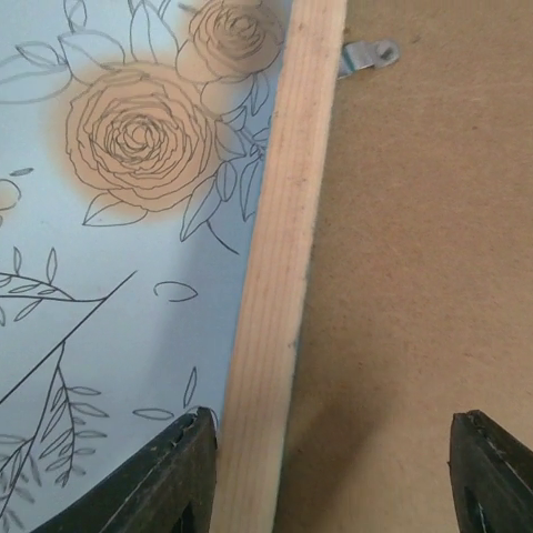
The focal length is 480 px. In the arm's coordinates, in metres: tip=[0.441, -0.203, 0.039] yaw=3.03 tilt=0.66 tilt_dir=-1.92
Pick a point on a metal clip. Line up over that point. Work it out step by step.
Metal clip: at (365, 54)
Where the gripper would land: (314, 422)
Offset right in the image ≈ 0.015 m
Offset up in the image ≈ 0.103 m
Image right, in the arm's axes = (cos(yaw), sin(yaw)) = (cos(3.03), sin(3.03)) = (-0.994, 0.111)
Image up, in the arm's axes = (-sin(yaw), cos(yaw)) = (-0.111, -0.994)
Move = offset right × image right + offset up × image up = 0.015 × (-0.994, 0.111) + 0.103 × (-0.111, -0.994) = (-0.026, -0.101) m
Goal = tip + move = (0.441, -0.203) + (-0.026, -0.101) = (0.415, -0.304) m
Length of the move = √((-0.026)² + (-0.101)²) = 0.104 m
Already lined up (within 0.02 m)? 0.104 ≥ 0.02, so no
